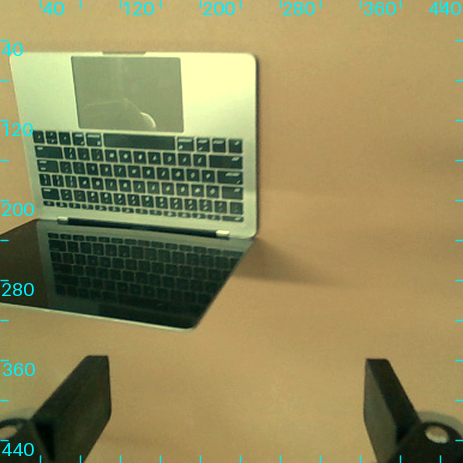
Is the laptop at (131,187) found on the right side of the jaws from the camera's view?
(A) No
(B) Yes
A
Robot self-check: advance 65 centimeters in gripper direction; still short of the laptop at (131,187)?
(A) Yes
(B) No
B
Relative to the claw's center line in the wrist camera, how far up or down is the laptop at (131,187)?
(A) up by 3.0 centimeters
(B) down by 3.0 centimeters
A
